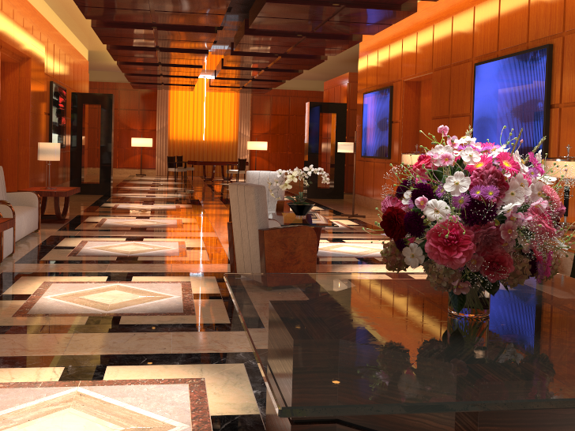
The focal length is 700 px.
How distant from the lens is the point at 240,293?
106 inches

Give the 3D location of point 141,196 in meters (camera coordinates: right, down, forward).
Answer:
(-3.59, -0.48, 17.23)

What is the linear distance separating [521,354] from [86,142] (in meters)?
21.0

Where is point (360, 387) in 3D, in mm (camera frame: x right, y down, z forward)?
(172, 405, 1675)

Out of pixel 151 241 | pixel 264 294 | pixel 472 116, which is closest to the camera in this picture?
pixel 264 294

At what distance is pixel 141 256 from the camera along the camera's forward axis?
8065mm

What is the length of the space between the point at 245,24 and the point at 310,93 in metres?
17.4

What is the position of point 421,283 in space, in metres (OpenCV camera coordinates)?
(0.57, 0.29, 2.99)

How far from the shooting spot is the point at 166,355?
437cm

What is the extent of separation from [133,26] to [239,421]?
987 centimetres

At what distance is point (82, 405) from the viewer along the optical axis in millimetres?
3519

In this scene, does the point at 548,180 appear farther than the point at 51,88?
No

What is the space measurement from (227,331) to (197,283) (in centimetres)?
172

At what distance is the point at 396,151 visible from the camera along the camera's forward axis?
531 inches

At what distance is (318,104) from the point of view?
58.6ft

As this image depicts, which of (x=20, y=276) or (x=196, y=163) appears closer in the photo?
(x=20, y=276)

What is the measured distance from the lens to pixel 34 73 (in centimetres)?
1237

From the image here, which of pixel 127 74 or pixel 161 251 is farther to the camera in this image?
pixel 127 74

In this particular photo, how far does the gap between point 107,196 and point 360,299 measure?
591 inches

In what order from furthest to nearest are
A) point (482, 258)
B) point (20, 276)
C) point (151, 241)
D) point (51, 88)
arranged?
point (51, 88) > point (151, 241) > point (20, 276) > point (482, 258)

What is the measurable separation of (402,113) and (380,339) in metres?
11.6

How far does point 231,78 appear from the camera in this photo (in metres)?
20.8

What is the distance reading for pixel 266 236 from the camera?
6179mm
